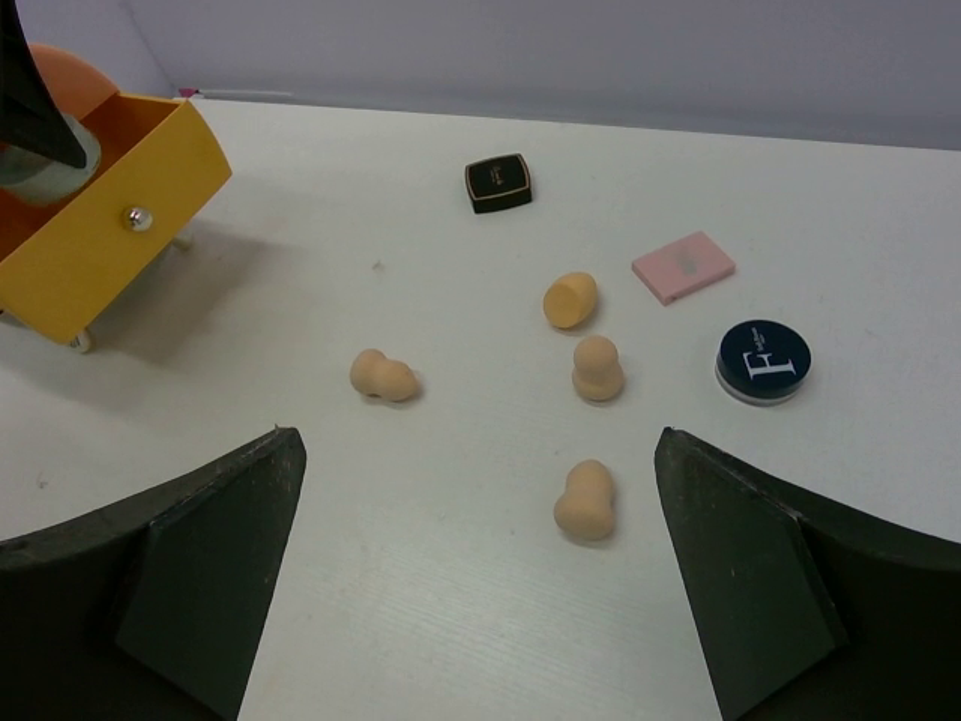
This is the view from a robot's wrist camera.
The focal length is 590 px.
Give the horizontal offset in the image from the fingertips to the dark round compact located at (x=765, y=359). Round it.
Answer: Right 8 in.
how far is the dark round compact located at (x=765, y=359) in front of gripper along the direction its pointing
Round it.
Answer: 8 in.
